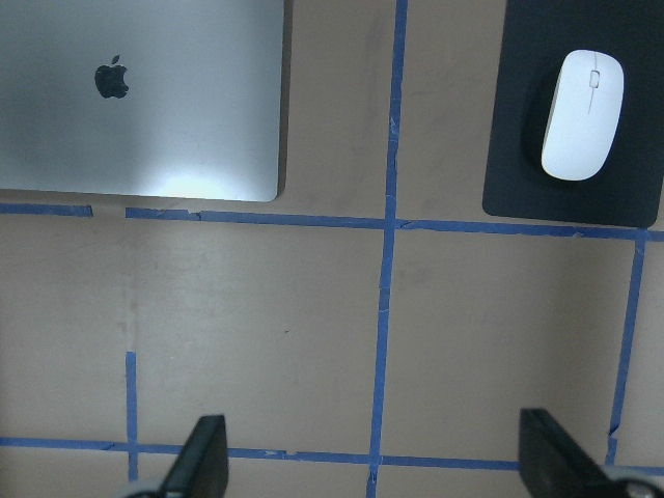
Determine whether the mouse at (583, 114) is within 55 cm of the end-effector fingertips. Yes
